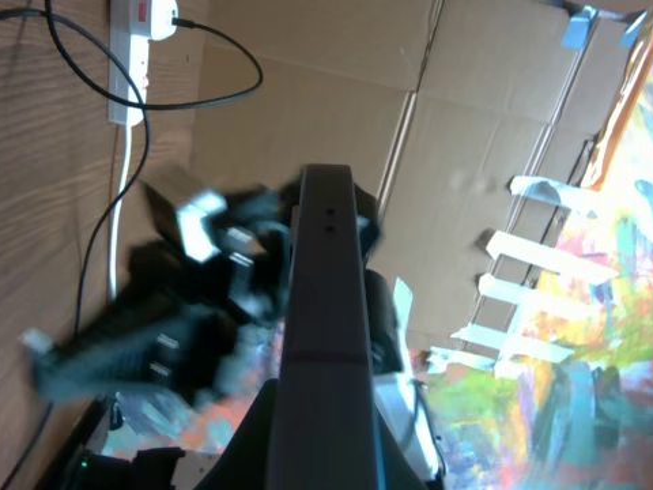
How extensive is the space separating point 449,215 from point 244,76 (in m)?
0.542

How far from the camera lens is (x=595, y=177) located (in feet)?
3.316

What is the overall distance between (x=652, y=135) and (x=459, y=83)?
17.42 inches

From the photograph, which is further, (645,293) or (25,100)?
(645,293)

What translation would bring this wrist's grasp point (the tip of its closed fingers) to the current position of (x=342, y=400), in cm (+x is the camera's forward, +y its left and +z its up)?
(-3.2, -0.9, 1.2)

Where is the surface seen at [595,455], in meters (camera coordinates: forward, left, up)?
(1.346, -0.795, -0.624)

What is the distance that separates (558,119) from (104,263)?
0.921m

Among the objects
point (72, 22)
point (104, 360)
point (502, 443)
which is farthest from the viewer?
point (502, 443)

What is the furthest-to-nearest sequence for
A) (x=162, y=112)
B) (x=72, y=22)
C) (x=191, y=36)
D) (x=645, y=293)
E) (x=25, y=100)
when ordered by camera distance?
(x=645, y=293) > (x=191, y=36) > (x=162, y=112) > (x=72, y=22) > (x=25, y=100)

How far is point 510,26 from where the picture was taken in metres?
0.885

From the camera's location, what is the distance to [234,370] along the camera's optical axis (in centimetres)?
26.1

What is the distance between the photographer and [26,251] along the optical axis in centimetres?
38.2

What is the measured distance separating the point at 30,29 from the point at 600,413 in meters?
1.530

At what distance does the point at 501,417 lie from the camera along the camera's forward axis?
1274mm

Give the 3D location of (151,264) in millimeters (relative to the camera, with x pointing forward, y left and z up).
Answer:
(258, 105, -12)

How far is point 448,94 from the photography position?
92.5cm

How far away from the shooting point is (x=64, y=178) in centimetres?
42.3

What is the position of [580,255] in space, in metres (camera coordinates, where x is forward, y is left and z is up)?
(1.085, -0.603, -0.024)

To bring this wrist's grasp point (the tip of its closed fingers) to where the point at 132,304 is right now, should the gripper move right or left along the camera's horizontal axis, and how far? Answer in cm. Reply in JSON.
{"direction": "left", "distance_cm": 10.0}

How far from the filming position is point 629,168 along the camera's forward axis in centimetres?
100.8

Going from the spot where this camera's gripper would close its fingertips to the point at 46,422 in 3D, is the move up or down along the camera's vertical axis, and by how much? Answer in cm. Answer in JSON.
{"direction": "down", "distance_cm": 17.2}

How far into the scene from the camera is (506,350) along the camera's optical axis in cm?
118.4

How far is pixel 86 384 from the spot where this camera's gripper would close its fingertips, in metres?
0.175

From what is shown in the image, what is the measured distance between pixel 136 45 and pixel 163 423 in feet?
3.520

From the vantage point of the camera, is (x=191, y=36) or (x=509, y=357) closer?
(x=191, y=36)

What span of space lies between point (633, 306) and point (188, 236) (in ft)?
4.153

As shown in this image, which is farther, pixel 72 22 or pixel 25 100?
pixel 72 22
